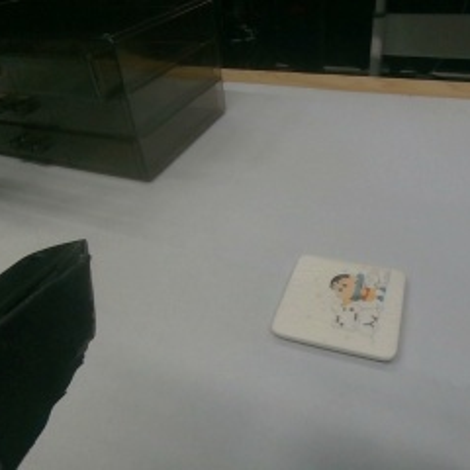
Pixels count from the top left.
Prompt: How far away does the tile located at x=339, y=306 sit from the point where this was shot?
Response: 21.1 centimeters.

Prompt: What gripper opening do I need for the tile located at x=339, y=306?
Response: 5.9 centimeters.

